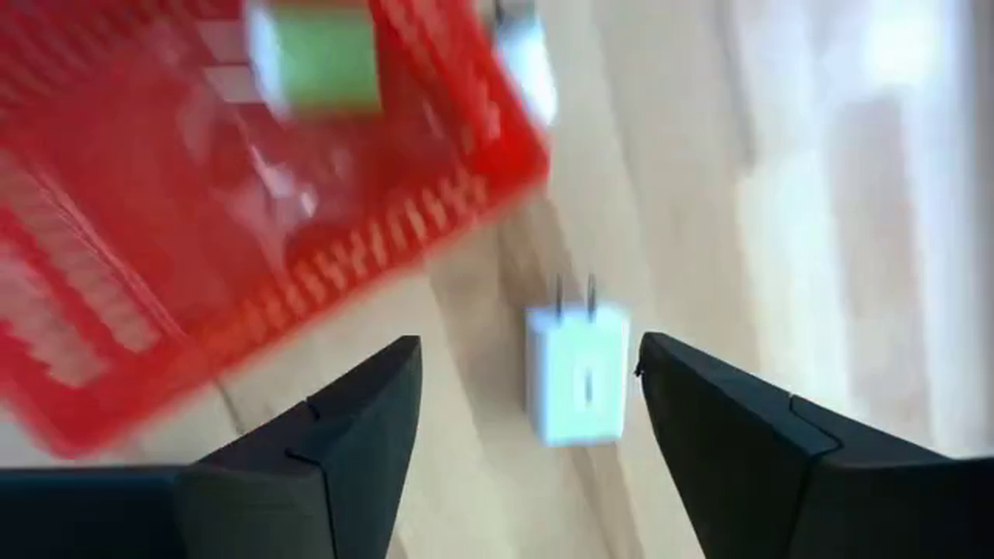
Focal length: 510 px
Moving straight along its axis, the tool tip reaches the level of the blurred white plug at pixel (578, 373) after three inches.
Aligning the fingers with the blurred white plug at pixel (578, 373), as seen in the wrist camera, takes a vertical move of two inches down.
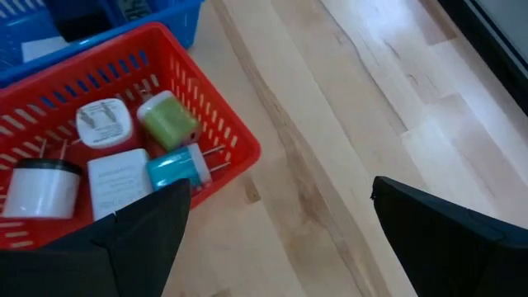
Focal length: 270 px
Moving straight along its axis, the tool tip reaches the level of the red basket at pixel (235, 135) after two inches.
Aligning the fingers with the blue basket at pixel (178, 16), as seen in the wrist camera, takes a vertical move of three inches up.
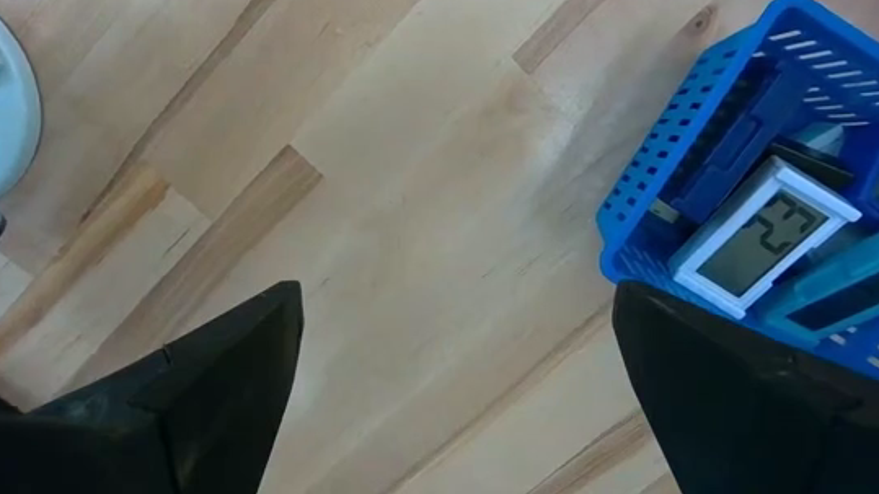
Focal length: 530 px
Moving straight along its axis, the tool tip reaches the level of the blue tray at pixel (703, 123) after three inches.
